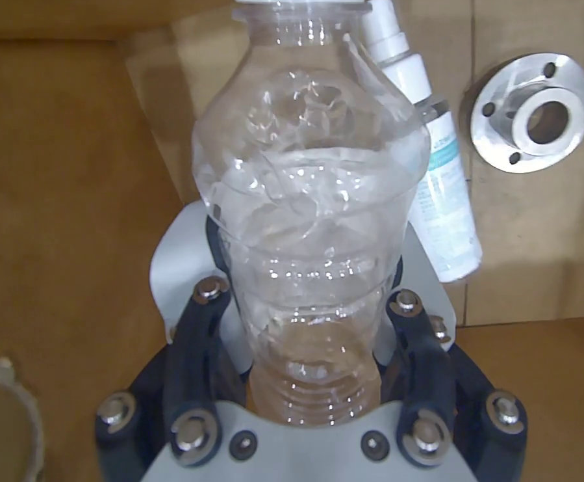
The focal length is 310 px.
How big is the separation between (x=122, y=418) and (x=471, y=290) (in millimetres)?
208

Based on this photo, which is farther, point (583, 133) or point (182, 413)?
point (583, 133)

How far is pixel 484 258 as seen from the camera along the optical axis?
7.56 inches

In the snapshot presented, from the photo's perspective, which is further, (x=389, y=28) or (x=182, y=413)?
(x=389, y=28)

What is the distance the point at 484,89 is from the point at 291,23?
0.117 metres

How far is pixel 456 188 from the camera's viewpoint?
13.6 centimetres

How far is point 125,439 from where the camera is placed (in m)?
0.066

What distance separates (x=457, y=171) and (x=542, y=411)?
5.41 inches

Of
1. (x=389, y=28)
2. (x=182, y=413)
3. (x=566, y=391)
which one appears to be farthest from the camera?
(x=566, y=391)

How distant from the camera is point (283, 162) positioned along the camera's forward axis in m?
0.074

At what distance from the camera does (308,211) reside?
76 millimetres

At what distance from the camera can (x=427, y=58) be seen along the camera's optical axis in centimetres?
14.3

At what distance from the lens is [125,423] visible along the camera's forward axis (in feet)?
0.226

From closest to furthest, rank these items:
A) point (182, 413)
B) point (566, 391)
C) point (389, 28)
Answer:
point (182, 413) < point (389, 28) < point (566, 391)

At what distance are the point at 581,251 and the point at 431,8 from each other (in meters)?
0.171

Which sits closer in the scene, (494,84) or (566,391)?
(494,84)

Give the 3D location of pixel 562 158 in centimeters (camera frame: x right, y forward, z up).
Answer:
(13.8, 14.3, 4.2)

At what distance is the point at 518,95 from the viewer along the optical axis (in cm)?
13.1

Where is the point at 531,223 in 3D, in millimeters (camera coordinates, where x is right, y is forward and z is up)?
(145, 175, 10)

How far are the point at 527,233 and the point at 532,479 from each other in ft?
0.424

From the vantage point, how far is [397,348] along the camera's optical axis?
85 mm

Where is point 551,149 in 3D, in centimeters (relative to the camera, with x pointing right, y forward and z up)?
(12.7, 13.7, 4.4)
